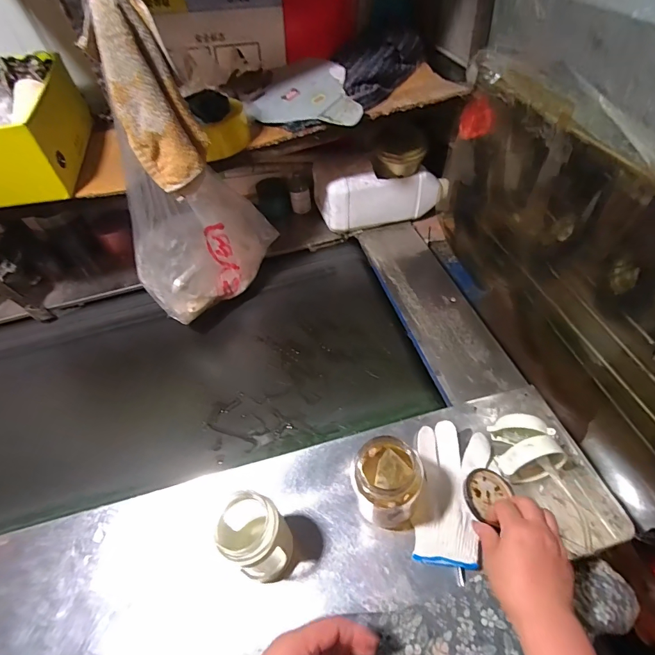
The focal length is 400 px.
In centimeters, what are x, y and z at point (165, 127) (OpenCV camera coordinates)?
(-21.2, -26.1, 52.2)

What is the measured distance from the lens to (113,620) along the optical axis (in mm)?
473

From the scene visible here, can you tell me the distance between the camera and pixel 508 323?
779mm

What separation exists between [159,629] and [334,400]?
36.7 centimetres

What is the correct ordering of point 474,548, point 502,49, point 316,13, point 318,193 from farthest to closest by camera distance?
point 318,193 → point 316,13 → point 502,49 → point 474,548

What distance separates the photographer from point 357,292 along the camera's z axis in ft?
2.710

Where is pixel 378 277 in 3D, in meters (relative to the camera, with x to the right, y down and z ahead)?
(0.107, -0.105, 0.833)

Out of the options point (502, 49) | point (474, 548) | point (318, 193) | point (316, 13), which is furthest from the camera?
point (318, 193)

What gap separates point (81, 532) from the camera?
1.736 feet

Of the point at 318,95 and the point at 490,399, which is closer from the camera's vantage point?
the point at 490,399

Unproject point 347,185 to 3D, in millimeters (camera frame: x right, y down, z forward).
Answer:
(43, -300, 841)

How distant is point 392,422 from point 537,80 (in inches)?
21.73

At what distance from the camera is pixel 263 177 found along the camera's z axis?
1.011 meters

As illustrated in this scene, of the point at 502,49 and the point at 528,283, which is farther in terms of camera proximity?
the point at 528,283

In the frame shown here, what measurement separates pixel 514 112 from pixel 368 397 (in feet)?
1.705

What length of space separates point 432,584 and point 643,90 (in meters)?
0.615

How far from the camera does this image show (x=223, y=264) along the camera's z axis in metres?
0.762

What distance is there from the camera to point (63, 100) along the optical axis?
66.8 centimetres

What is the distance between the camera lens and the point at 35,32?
733 mm

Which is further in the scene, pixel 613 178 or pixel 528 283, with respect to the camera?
pixel 528 283

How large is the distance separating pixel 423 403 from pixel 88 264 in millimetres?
846

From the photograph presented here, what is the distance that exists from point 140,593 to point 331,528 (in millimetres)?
246

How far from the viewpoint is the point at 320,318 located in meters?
0.794
